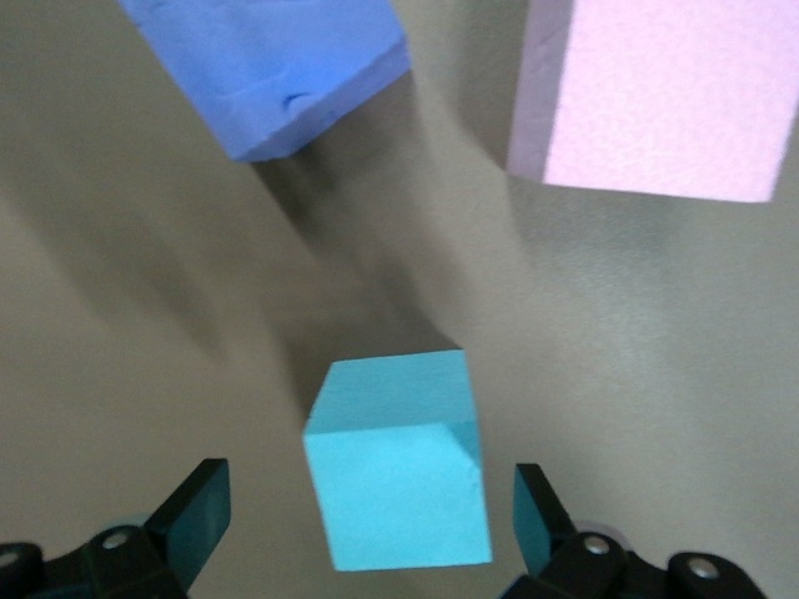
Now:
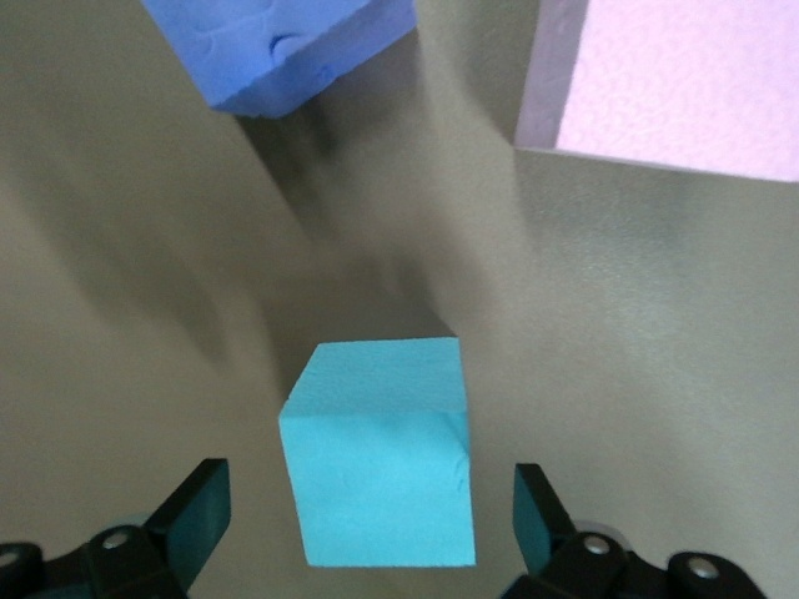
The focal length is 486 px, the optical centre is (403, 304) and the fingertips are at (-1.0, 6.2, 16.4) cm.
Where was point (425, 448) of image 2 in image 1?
[439, 456]
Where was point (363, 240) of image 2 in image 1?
[368, 263]
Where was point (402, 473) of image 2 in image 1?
[419, 480]
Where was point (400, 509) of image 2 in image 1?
[418, 513]
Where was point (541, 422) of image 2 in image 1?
[544, 424]
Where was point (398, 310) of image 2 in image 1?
[404, 325]
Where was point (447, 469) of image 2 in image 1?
[460, 475]
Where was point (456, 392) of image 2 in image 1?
[465, 403]
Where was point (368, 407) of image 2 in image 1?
[384, 420]
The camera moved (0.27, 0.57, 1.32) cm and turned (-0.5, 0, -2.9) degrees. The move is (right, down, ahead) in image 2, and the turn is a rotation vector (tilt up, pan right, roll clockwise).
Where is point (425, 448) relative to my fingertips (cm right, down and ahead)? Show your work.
In image 1: (439, 456)
Lens distortion: small
Without the rotation = (439, 456) rotated by (0.5, 0, 2.9) degrees = (431, 453)
Disparity in x = 431 − 425 = 6 px, too small to triangulate
Depth by eye ≈ 14.4 cm
Right of the camera = (x − centre x) × depth ÷ focal length = (425 − 403) × 14.4 ÷ 486 = 0.7 cm
Down from the camera = (y − centre y) × depth ÷ focal length = (448 − 304) × 14.4 ÷ 486 = 4.3 cm
Offset = (right, down, depth) − fingertips = (0.7, 4.3, 14.4) − (-1.0, 6.2, 16.4) = (1.7, -1.9, -2.0) cm
Would the fingertips close on that exact spot? no
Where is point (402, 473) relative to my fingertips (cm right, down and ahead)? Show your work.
In image 1: (419, 480)
Lens distortion: small
Without the rotation = (419, 480) rotated by (0.5, 0, 2.9) degrees = (410, 476)
Disparity in x = 410 − 402 = 8 px, too small to triangulate
Depth by eye ≈ 14.7 cm
Right of the camera = (x − centre x) × depth ÷ focal length = (402 − 403) × 14.7 ÷ 486 = 0.0 cm
Down from the camera = (y − centre y) × depth ÷ focal length = (473 − 304) × 14.7 ÷ 486 = 5.1 cm
Offset = (right, down, depth) − fingertips = (0.0, 5.1, 14.7) − (-1.0, 6.2, 16.4) = (1.0, -1.1, -1.7) cm
Would the fingertips close on that exact spot? maybe
